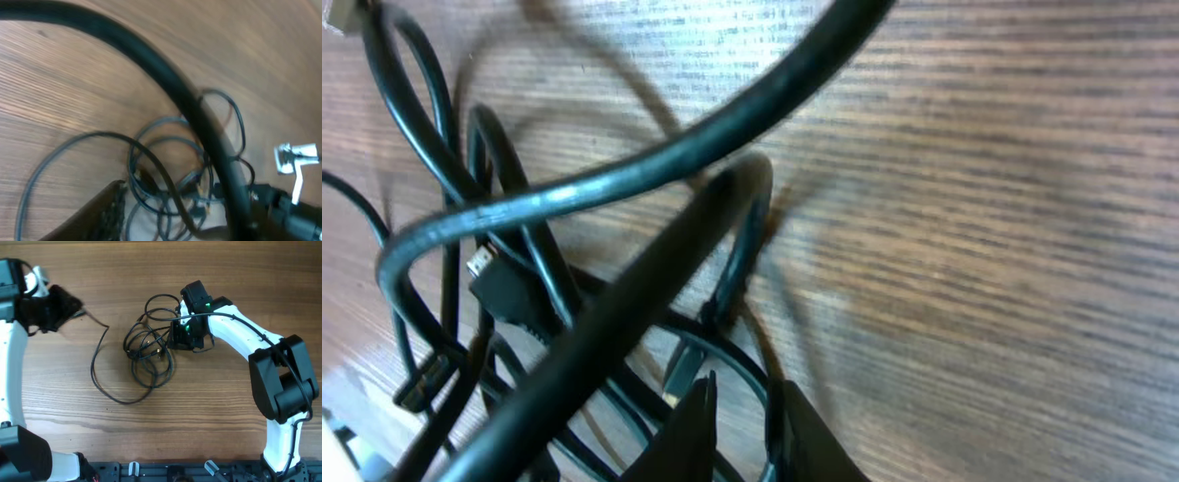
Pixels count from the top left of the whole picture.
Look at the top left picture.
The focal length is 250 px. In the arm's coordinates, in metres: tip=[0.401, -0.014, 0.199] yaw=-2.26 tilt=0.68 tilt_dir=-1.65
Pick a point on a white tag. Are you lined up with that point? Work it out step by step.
White tag: at (294, 155)
Spot straight below the gripper: (70, 121)
Error right in the picture: about 0.255 m
Error up in the picture: about -0.050 m
Picture right, in the arm's axes = (cos(yaw), sin(yaw)) = (cos(-2.26), sin(-2.26)) = (-0.636, -0.772)
Picture up, in the arm's axes = (-sin(yaw), cos(yaw)) = (0.772, -0.636)
Move = error right * picture right + error up * picture up = 0.255 * (-0.636, -0.772) + (-0.050) * (0.772, -0.636) = (-0.201, -0.165) m
New position = tip + move = (0.401, -0.014) + (-0.201, -0.165) = (0.200, -0.179) m
Length of the move = sqrt((-0.201)^2 + (-0.165)^2) = 0.260 m
Lined up (within 0.02 m)? 0.260 >= 0.02, so no
